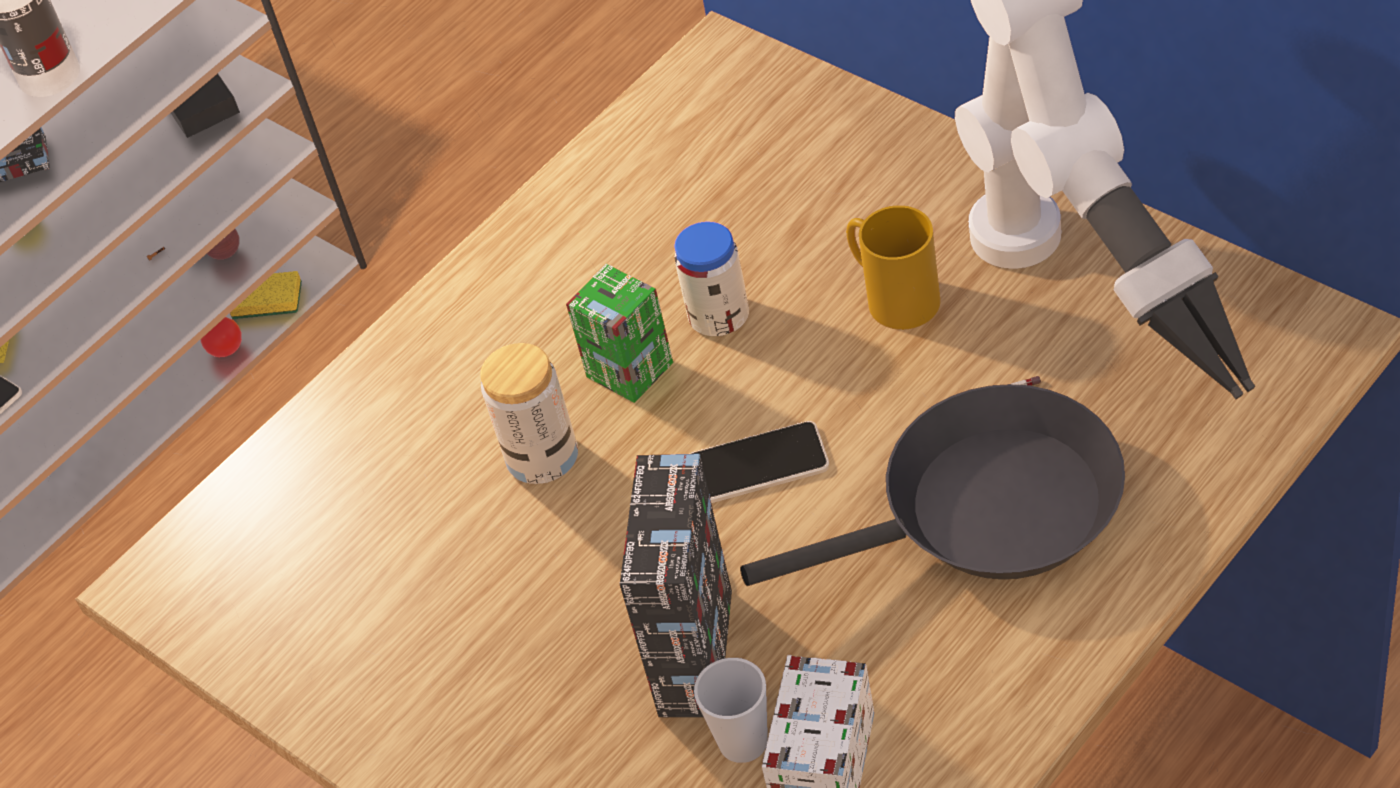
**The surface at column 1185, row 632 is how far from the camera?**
11.0 feet.

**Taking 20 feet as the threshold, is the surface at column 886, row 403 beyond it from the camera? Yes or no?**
No.

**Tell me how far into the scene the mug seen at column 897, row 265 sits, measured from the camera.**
8.6 feet.

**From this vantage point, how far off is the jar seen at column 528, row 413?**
8.4 feet.

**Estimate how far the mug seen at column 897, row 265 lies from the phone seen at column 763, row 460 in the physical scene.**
0.8 feet.

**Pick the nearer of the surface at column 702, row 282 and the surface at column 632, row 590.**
The surface at column 632, row 590.

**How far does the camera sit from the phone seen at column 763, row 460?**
8.6 feet.

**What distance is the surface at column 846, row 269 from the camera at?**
9.1 feet.

